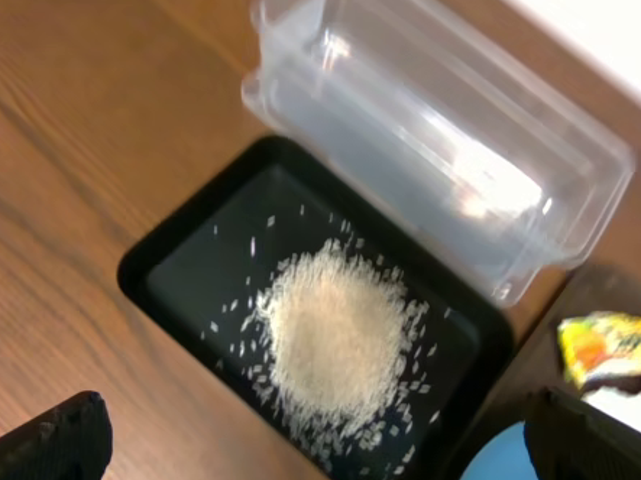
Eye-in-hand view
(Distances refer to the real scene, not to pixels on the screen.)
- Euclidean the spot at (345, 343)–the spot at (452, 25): 11.1 inches
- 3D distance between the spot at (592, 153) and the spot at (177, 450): 15.8 inches
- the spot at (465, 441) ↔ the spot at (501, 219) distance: 6.8 inches
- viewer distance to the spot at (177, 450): 12.8 inches
